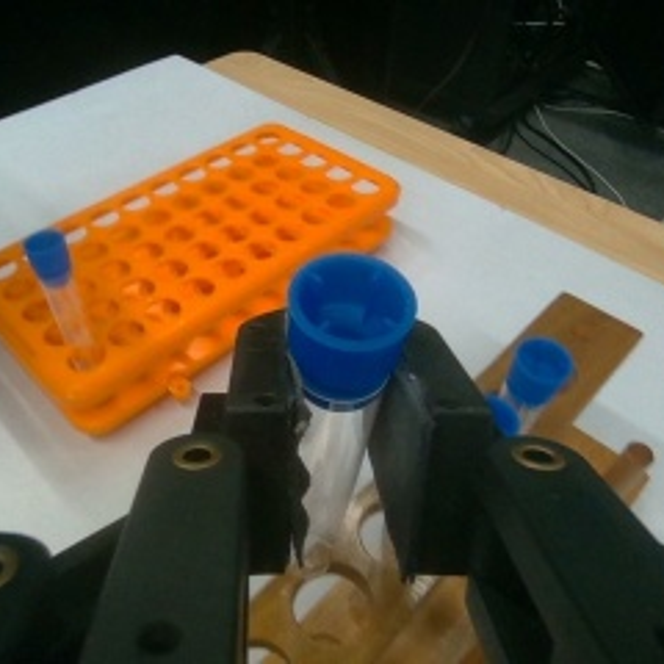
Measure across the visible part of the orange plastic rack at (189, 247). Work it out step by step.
Physical span: about 24.2 cm
Edge pixels: (17, 359), (392, 180)
Span in the image = sqrt((392 - 17)^2 + (359 - 180)^2) = 416 px
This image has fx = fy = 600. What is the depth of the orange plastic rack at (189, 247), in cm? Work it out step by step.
Depth = focal length * physical span / span in the image = 600 * 24.2 / 416 = 34.9 cm
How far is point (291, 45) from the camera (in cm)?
160.0
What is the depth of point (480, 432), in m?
0.073
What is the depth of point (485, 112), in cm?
163.1
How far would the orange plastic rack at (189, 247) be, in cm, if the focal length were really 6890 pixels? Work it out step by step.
Depth = focal length * physical span / span in the image = 6890 * 24.2 / 416 = 400.8 cm
